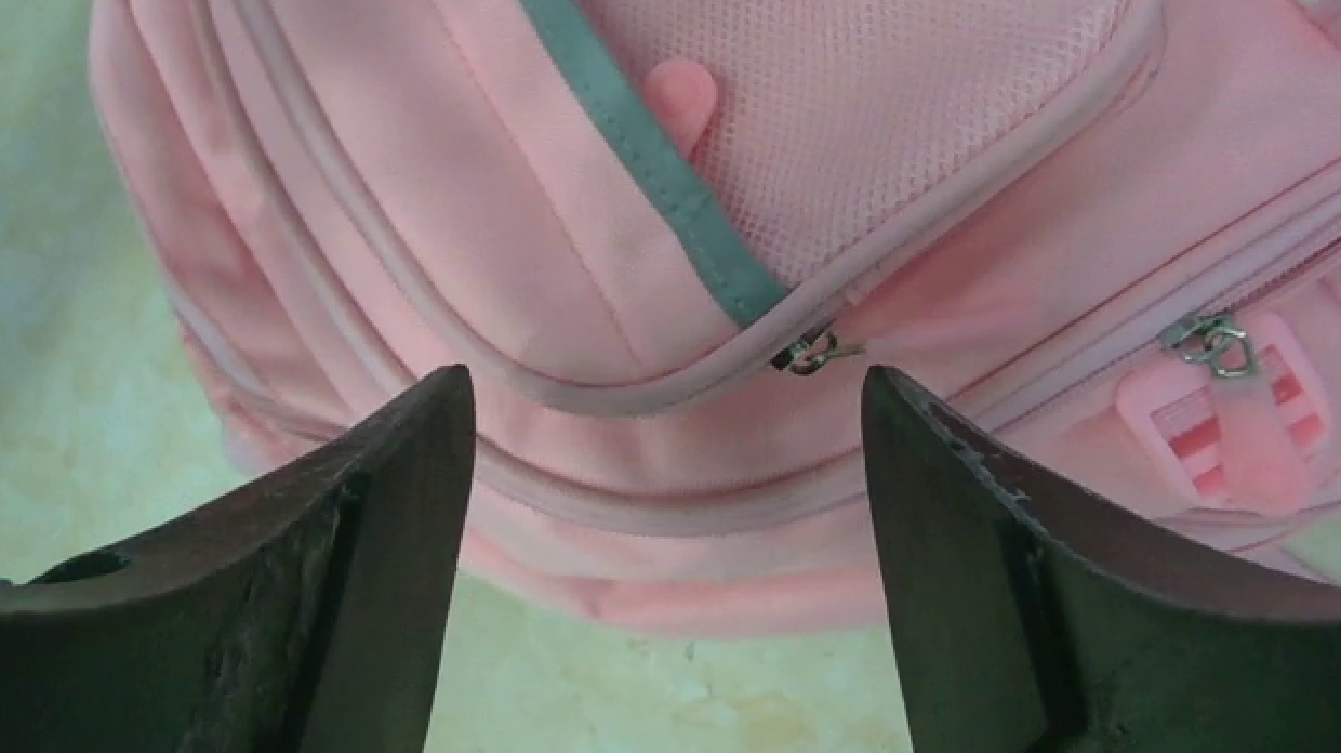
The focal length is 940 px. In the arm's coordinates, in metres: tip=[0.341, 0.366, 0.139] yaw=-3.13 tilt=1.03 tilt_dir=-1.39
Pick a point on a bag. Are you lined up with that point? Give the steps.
Bag: at (691, 68)
Going straight down, the gripper lands at: (692, 382)
Offset right in the image ~ 0.000 m
Offset up in the image ~ 0.056 m
Image right, in the arm's axes = (cos(yaw), sin(yaw)) = (cos(-3.13), sin(-3.13)) = (-1.000, -0.012)
Image up, in the arm's axes = (-sin(yaw), cos(yaw)) = (0.012, -1.000)
Move = offset right * image right + offset up * image up = 0.000 * (-1.000, -0.012) + 0.056 * (0.012, -1.000) = (0.001, -0.056) m
Target = tip + move = (0.341, 0.366) + (0.001, -0.056) = (0.342, 0.310) m
Length of the move = sqrt(0.001**2 + (-0.056)**2) = 0.056 m
Lined up (within 0.02 m)? 0.056 >= 0.02, so no
